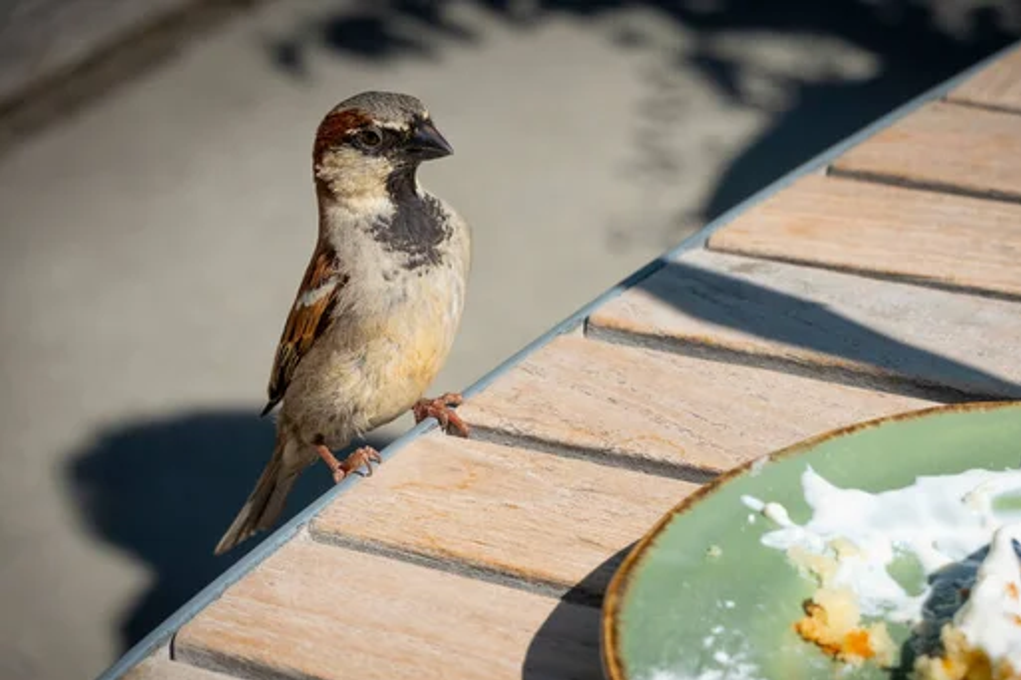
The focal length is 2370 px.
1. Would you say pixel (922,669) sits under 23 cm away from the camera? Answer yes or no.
no
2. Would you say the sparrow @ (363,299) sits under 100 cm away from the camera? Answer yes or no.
yes
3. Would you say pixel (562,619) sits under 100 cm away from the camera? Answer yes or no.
yes
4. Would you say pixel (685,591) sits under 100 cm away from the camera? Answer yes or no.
yes
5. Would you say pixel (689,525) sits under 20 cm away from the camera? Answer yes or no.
no
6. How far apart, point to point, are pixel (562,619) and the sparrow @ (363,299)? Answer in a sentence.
In the real scene, pixel (562,619) and the sparrow @ (363,299) are separated by 26.9 cm, point to point.
